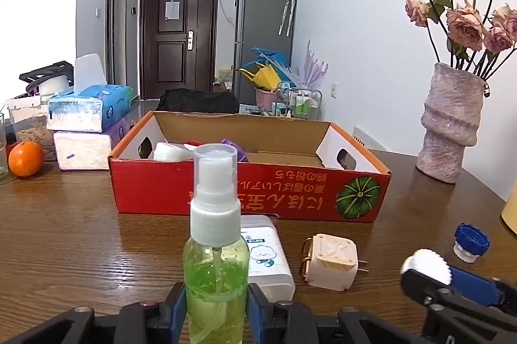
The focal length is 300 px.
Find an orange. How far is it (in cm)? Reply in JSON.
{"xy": [25, 157], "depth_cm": 40.0}
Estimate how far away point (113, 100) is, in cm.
42.4
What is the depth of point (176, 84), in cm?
428.4
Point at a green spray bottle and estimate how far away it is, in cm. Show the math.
Position in the image: (215, 252)
Edges: (183, 255), (249, 255)
Size in pixels = 249 - 183 = 66 px
True size ~ 2.8 cm
Distance from the camera = focal length * true size / size in pixels = 300 * 2.8 / 66 = 12.7 cm
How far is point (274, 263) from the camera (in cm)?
21.9
